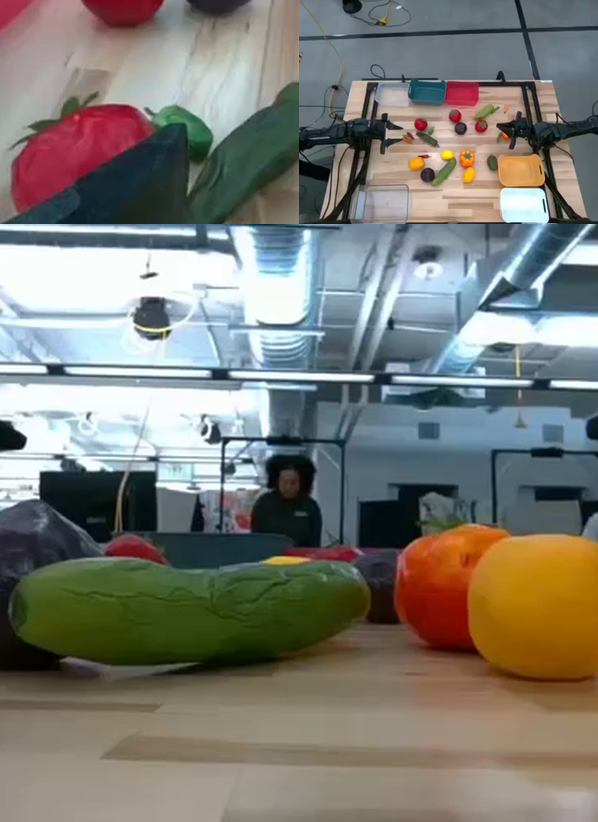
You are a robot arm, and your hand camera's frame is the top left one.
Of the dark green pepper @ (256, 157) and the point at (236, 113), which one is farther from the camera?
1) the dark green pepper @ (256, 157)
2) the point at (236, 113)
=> 2)
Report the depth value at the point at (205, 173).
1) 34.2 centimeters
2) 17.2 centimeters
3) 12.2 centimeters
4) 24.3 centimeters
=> 4)
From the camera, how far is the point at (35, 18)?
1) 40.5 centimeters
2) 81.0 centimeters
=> 1)
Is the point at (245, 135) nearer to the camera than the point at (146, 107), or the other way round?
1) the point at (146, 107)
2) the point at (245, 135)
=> 2)
